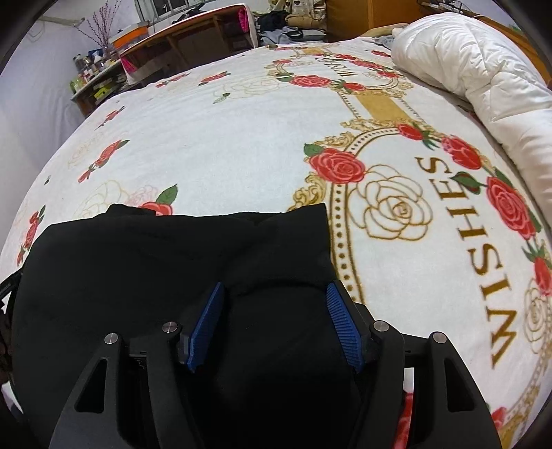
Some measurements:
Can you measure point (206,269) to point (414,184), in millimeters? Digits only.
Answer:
229
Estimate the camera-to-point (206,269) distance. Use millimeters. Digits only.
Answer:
141
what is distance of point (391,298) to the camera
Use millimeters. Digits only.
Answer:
140
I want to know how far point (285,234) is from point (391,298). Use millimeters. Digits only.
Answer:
96
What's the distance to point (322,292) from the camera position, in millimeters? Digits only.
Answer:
123
